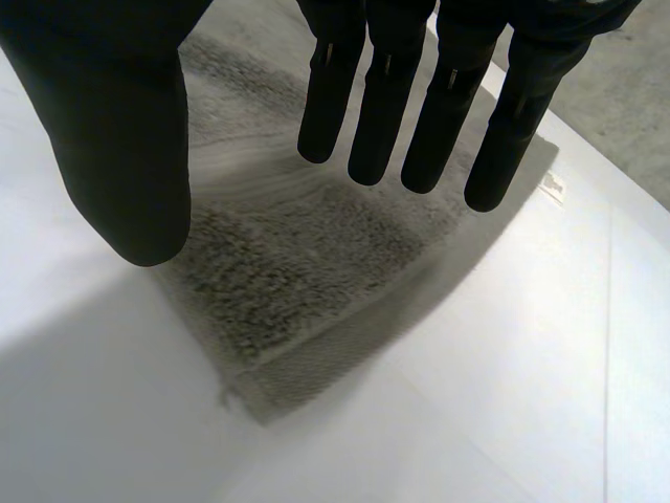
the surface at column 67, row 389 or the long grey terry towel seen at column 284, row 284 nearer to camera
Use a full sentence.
Checking the surface at column 67, row 389 against the long grey terry towel seen at column 284, row 284, the one with less depth is the surface at column 67, row 389.
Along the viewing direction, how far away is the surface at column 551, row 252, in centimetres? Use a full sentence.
The camera is separated from the surface at column 551, row 252 by 26 cm.
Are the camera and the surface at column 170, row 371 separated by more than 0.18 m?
no
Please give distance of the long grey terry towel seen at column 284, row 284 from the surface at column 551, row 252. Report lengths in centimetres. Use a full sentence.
The real-world distance between the long grey terry towel seen at column 284, row 284 and the surface at column 551, row 252 is approximately 20 cm.
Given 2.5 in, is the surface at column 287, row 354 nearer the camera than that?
no
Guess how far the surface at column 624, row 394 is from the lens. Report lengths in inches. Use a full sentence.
Seen from the camera, the surface at column 624, row 394 lies at a depth of 8 in.
